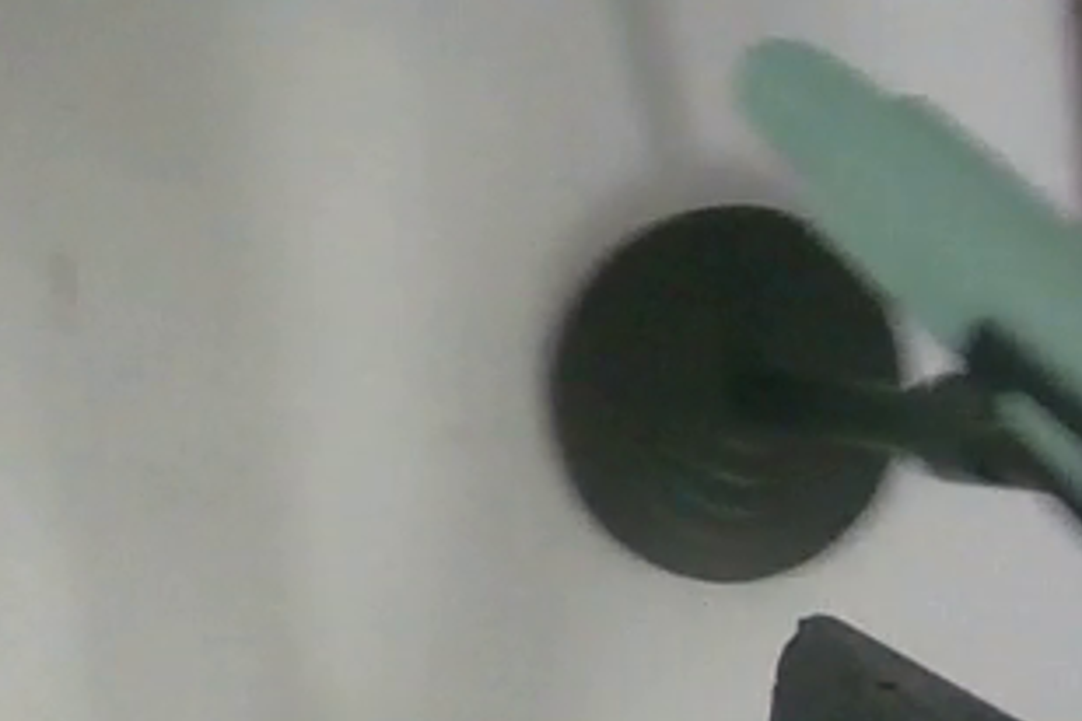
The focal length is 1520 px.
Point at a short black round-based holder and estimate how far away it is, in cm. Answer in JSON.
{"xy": [726, 334], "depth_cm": 44.3}
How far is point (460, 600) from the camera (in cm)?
45.1
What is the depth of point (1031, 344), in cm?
25.8
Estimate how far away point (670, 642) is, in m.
0.461
